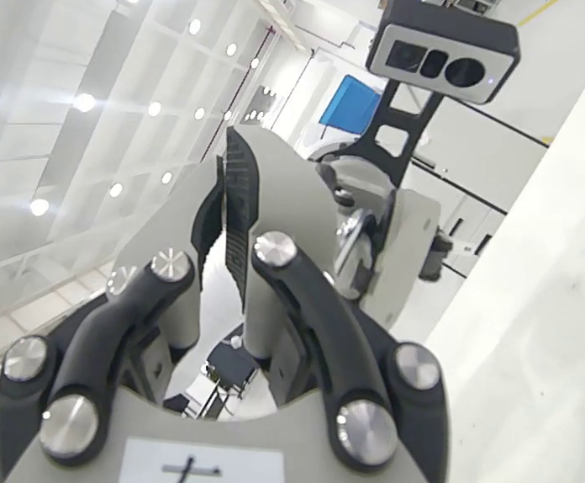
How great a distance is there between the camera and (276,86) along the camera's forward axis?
6441 mm

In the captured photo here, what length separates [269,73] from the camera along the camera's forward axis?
6410mm

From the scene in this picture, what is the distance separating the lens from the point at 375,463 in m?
0.073

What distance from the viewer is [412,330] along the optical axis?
2702 millimetres
